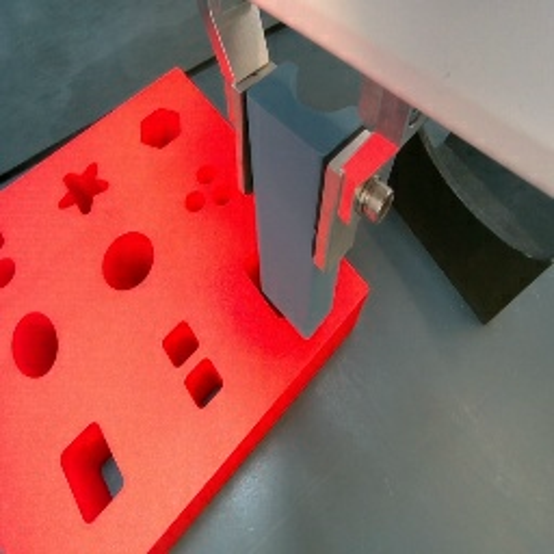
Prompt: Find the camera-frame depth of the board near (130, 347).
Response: 21.1 cm

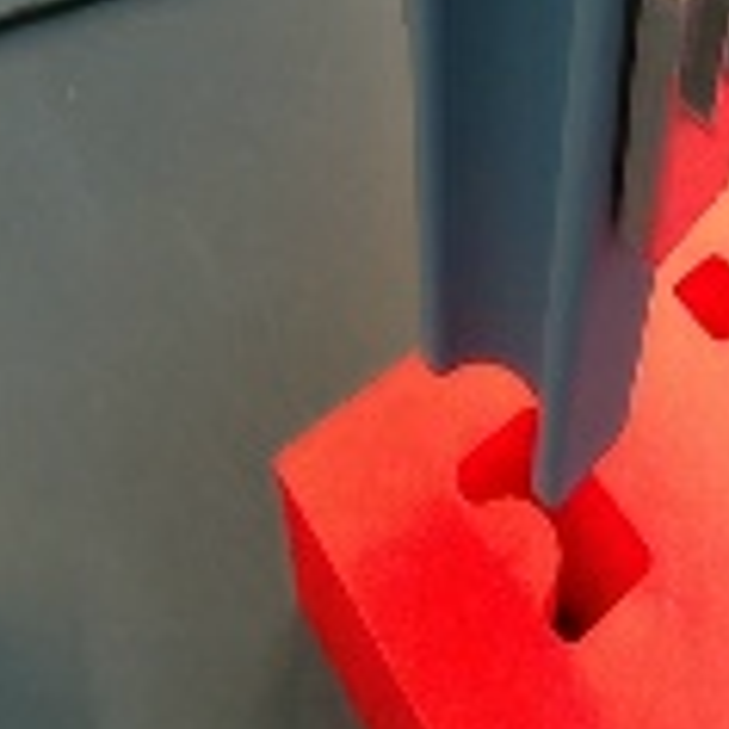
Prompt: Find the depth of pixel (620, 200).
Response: 12.6 cm

